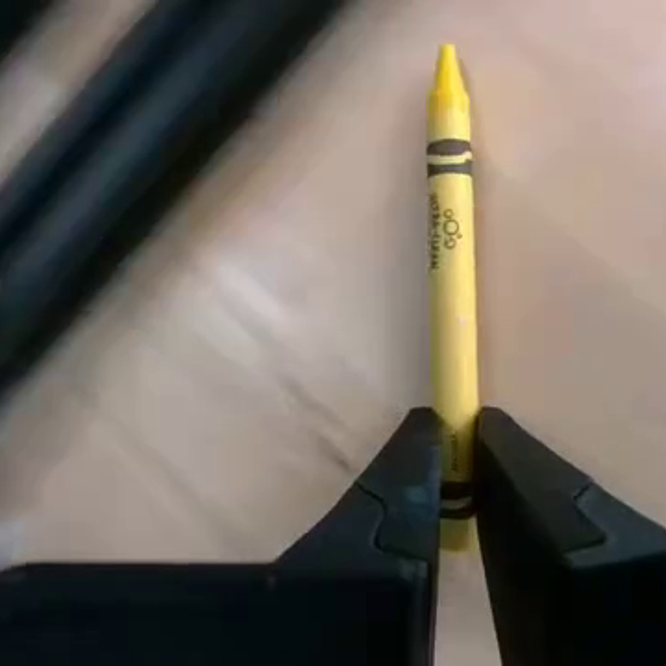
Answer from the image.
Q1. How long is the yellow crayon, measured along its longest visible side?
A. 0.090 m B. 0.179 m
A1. A

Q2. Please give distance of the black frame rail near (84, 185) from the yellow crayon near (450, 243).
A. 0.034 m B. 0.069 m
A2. B

